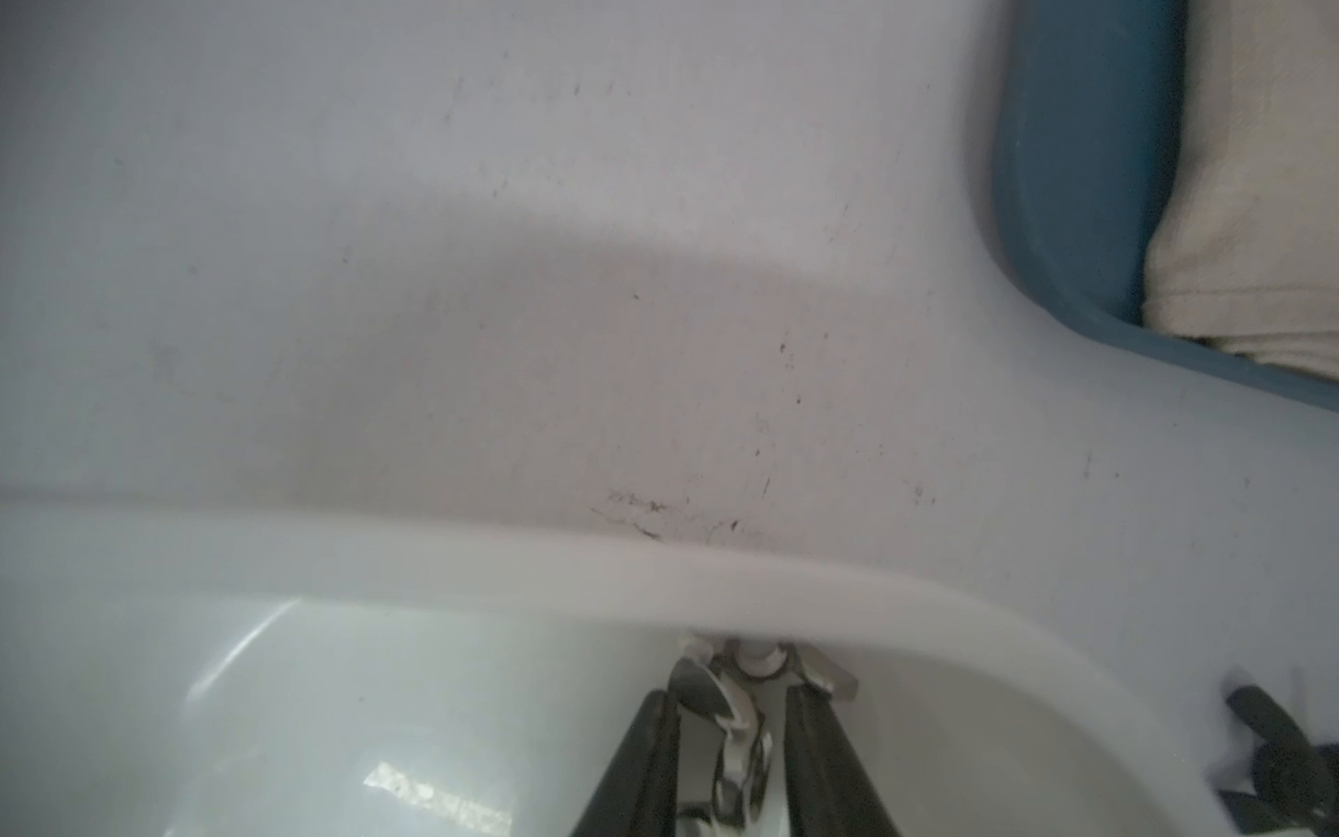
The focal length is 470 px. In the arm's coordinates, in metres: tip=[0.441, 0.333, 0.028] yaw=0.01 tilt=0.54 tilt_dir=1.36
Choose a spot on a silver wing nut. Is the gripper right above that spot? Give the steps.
Silver wing nut: pixel (732, 718)
Going straight down, the gripper lands at: (704, 700)
Offset right in the image ~ 0.002 m
Offset up in the image ~ 0.003 m
Image right, in the arm's axes = (cos(yaw), sin(yaw)) = (cos(0.01), sin(0.01)) = (1.000, 0.010)
Image up, in the arm's axes = (-sin(yaw), cos(yaw)) = (-0.010, 1.000)
Move = offset right * image right + offset up * image up = 0.002 * (1.000, 0.010) + 0.003 * (-0.010, 1.000) = (0.002, 0.003) m
New position = tip + move = (0.441, 0.333) + (0.002, 0.003) = (0.443, 0.336) m
Distance to move = sqrt(0.002**2 + 0.003**2) = 0.004 m
Lined up (within 0.02 m)? 0.004 < 0.02, so yes
